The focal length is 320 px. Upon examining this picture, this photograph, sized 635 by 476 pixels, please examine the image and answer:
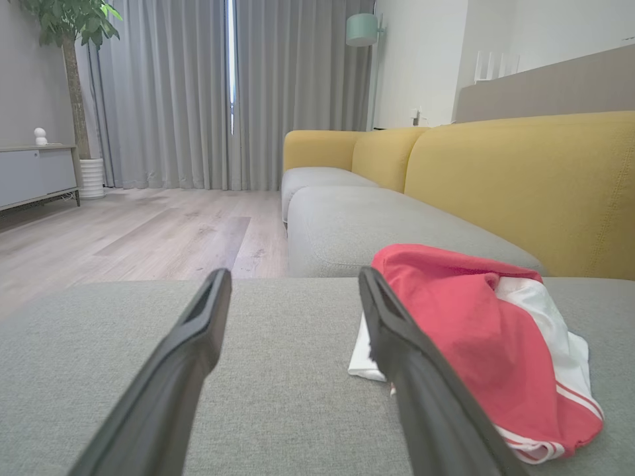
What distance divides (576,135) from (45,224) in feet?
8.836

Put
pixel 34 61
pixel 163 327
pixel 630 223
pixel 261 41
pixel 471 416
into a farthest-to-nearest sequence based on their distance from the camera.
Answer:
pixel 261 41, pixel 34 61, pixel 630 223, pixel 163 327, pixel 471 416

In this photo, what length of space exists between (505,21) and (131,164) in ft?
11.533

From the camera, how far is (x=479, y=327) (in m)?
0.257

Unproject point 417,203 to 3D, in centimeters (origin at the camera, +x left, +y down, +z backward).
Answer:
(-38.6, -13.1, -128.8)

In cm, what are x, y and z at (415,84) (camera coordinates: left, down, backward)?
(-69.5, -109.7, -239.9)

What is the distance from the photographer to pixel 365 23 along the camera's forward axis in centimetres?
293.0

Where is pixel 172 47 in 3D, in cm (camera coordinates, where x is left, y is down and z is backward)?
(148.1, -195.8, -324.5)

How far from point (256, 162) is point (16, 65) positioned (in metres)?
2.181

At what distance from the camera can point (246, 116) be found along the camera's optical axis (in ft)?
11.522

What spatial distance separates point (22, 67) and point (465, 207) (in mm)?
3238

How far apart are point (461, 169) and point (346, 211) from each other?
0.499 metres

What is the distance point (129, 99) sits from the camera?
3308 millimetres

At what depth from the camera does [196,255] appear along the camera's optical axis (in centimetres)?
160.8

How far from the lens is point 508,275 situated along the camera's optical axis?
13.99 inches

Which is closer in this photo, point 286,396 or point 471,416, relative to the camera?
point 471,416

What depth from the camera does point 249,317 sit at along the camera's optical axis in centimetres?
36.1

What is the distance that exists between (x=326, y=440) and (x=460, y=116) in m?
1.965

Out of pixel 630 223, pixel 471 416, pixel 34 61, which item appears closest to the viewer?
pixel 471 416

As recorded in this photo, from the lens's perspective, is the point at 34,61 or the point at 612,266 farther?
the point at 34,61

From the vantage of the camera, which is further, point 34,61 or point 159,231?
point 34,61

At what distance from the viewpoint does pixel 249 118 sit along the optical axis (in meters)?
3.519

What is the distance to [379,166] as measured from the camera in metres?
2.106
